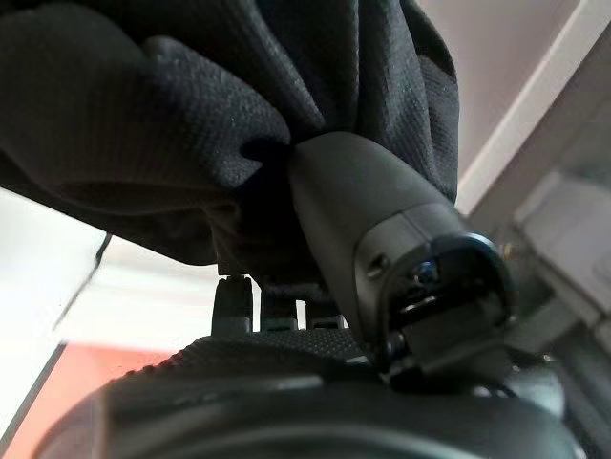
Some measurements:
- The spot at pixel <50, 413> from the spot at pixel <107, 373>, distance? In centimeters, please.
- around 33.2 cm
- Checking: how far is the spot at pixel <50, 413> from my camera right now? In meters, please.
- around 1.667 m
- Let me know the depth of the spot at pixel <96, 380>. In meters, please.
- around 1.854 m
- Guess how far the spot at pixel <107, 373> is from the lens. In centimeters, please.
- around 189.5 cm
